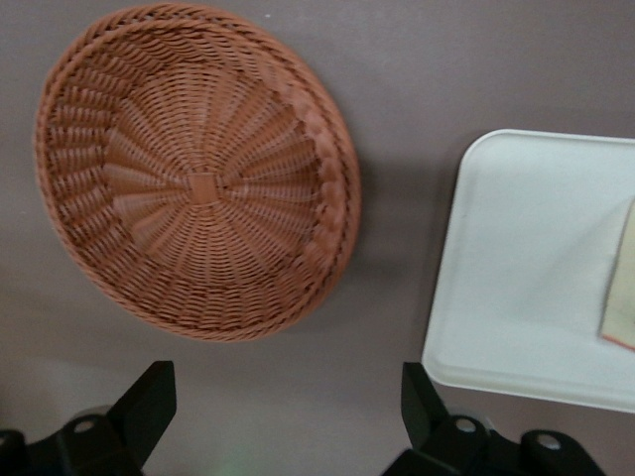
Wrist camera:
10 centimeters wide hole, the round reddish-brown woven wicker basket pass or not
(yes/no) No.
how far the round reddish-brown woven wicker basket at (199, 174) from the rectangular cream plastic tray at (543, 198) Around 31.2 centimeters.
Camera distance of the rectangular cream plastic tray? Around 33.7 centimeters.
